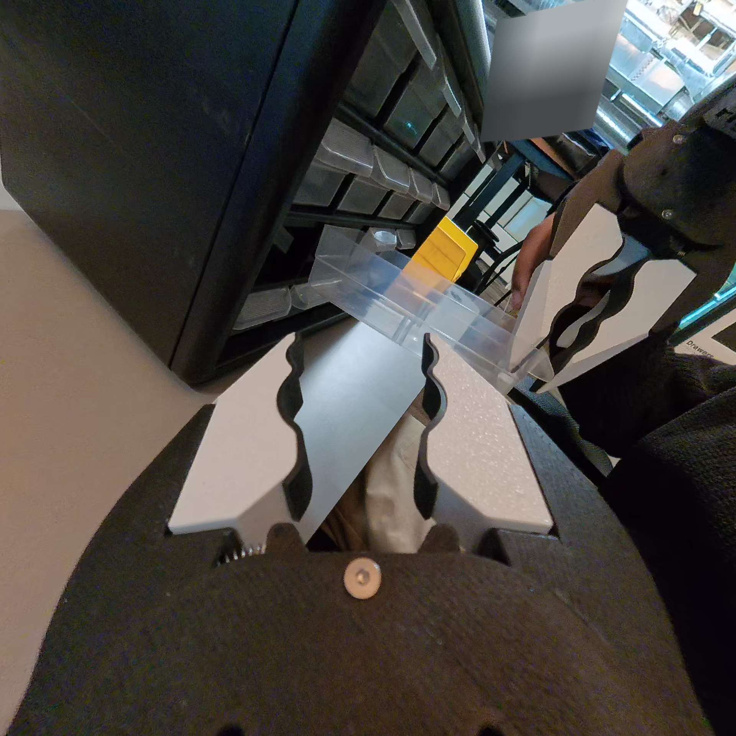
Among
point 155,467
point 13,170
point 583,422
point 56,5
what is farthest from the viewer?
point 583,422

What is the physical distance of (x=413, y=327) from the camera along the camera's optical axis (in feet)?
0.57

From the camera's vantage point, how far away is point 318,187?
150mm

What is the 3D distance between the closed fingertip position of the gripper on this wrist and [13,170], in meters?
0.21

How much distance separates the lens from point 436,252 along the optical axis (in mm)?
501

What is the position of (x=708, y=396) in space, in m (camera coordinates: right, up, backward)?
(0.333, -0.027, -0.301)

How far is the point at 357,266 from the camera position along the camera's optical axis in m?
0.18

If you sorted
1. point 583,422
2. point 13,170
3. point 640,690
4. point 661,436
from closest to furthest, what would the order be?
1. point 640,690
2. point 13,170
3. point 661,436
4. point 583,422

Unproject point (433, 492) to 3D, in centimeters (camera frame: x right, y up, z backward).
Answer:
(1.5, -2.9, -7.2)

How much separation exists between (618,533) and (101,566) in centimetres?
9.7

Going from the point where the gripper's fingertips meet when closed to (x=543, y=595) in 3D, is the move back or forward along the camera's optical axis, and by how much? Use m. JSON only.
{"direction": "back", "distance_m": 0.104}

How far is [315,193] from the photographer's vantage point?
0.502 ft

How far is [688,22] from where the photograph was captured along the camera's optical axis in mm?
2972

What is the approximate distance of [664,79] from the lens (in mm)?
3470

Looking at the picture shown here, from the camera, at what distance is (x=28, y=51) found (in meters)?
0.13

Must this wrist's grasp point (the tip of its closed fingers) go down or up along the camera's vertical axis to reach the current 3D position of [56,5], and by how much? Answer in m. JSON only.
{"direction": "up", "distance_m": 0.123}

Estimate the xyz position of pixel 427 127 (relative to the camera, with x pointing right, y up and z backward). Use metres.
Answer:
(0.036, 0.146, -0.187)

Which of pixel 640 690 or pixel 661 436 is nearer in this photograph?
pixel 640 690

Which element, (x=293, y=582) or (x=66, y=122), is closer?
(x=293, y=582)

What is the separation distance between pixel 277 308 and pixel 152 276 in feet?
0.22

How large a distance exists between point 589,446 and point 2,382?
569 millimetres

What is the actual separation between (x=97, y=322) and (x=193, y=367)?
6.7 cm

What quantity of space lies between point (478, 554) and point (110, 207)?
0.20m

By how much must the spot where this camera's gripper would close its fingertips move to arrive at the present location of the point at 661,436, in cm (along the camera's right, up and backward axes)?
(26.6, -7.6, -12.7)

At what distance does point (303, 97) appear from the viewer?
0.09 meters

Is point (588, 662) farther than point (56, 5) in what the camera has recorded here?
No
